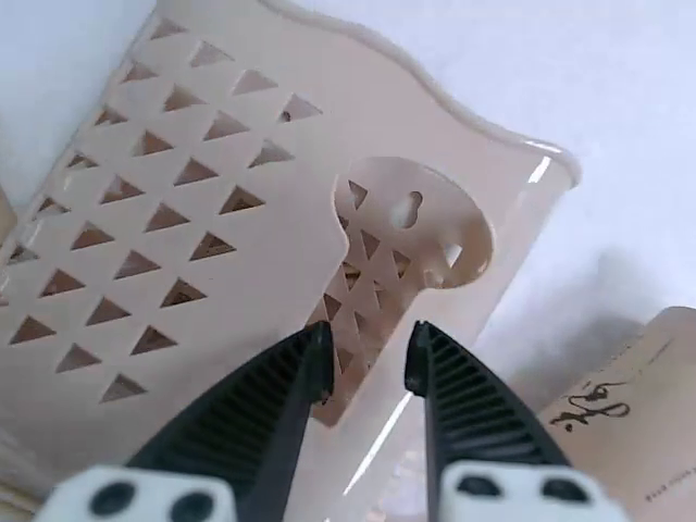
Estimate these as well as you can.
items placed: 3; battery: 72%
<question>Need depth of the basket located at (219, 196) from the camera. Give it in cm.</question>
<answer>17.1</answer>
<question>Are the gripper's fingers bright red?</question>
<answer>No, the gripper's fingers are black.</answer>
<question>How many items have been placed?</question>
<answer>3 items have been placed.</answer>
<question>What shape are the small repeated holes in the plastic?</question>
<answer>Triangular</answer>
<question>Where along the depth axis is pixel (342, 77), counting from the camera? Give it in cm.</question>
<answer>17.4</answer>
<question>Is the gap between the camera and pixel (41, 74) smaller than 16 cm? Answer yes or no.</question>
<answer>no</answer>
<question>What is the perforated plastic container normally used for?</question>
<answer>Holding or storing small items</answer>
